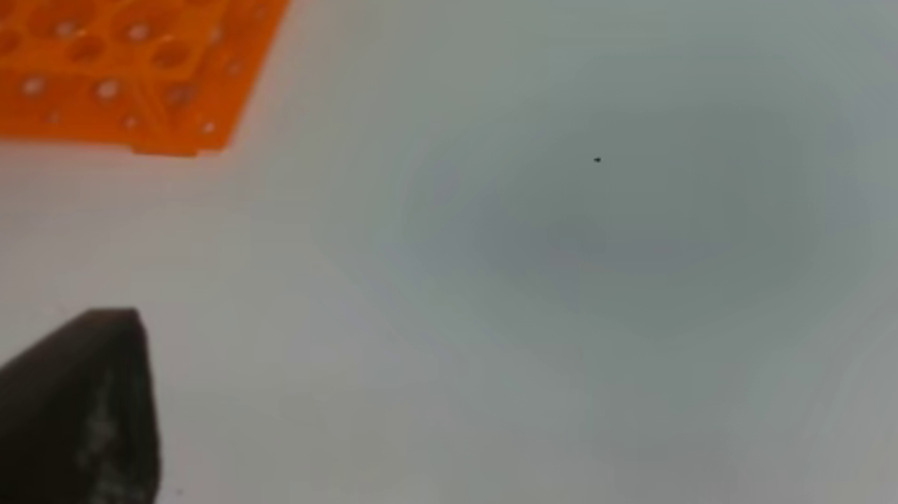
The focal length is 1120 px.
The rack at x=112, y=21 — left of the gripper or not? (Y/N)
Y
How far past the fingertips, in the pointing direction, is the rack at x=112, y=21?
34.1 centimeters
